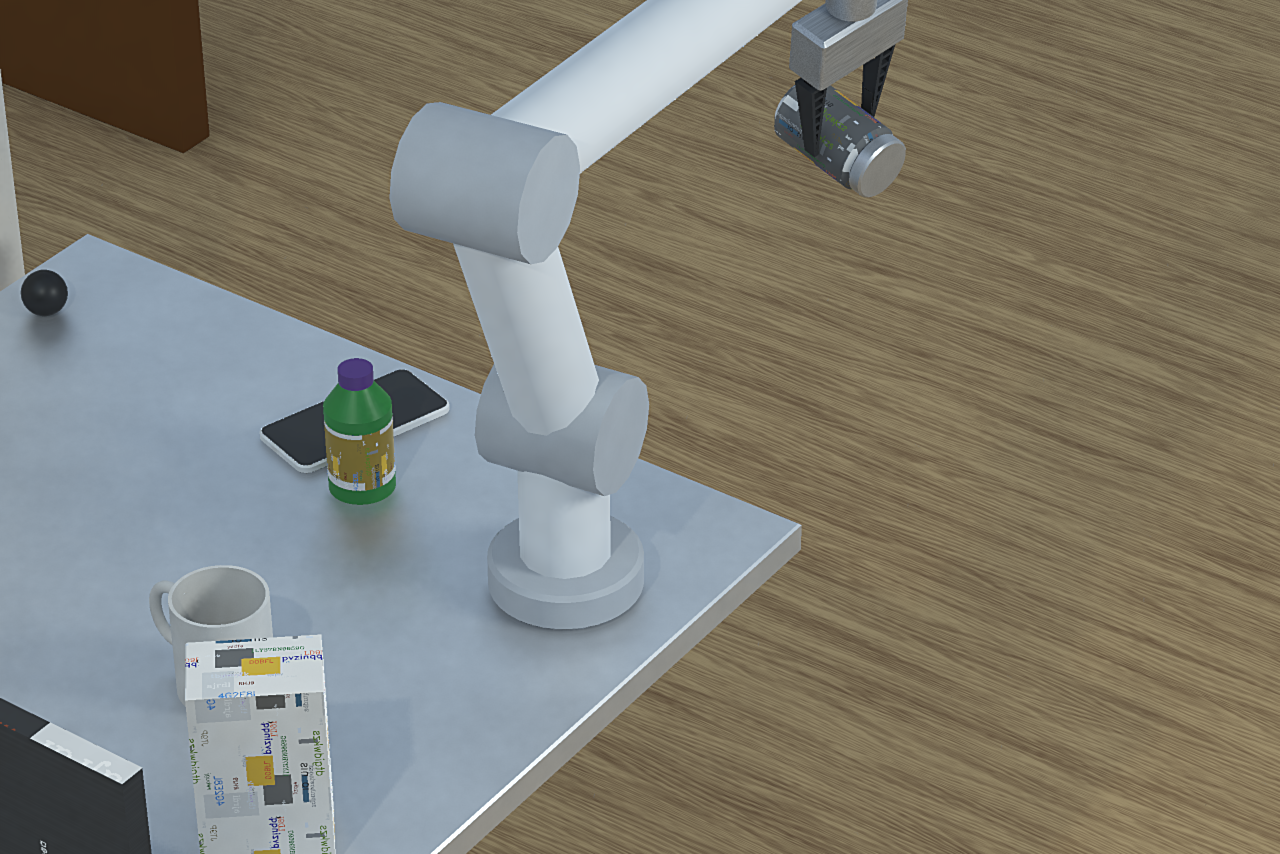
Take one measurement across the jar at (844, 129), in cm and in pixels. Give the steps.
Real size ≈ 6.5 cm
Opposite edges: (818, 165), (861, 108)
Size in the image = sqrt((861 - 818)^2 + (165 - 108)^2) = 71 px
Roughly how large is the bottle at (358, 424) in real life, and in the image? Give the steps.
Real size ≈ 13.0 cm
Opposite edges: (354, 358), (363, 504)
Size in the image = sqrt((363 - 354)^2 + (504 - 358)^2) = 146 px
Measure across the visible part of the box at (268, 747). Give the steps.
Real size ≈ 10.1 cm
Opposite edges: (190, 753), (328, 743)
Size in the image = sqrt((328 - 190)^2 + (753 - 743)^2) = 138 px
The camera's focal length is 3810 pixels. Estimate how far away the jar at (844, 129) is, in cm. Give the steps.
Distance from the camera = focal length * real size / size in the image = 3810 * 6.5 / 71 = 348.8 cm
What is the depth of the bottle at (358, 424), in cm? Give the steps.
Distance from the camera = focal length * real size / size in the image = 3810 * 13.0 / 146 = 339.2 cm
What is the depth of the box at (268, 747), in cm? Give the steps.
Distance from the camera = focal length * real size / size in the image = 3810 * 10.1 / 138 = 278.8 cm
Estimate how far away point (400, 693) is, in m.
3.04
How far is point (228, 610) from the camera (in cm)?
305.6
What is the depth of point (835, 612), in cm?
457.9
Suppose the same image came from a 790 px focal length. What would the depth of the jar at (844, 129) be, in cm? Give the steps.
Distance from the camera = focal length * real size / size in the image = 790 * 6.5 / 71 = 72.3 cm
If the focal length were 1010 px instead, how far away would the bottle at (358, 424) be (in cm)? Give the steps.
Distance from the camera = focal length * real size / size in the image = 1010 * 13.0 / 146 = 89.9 cm
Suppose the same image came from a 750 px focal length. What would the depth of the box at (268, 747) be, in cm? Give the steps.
Distance from the camera = focal length * real size / size in the image = 750 * 10.1 / 138 = 54.9 cm
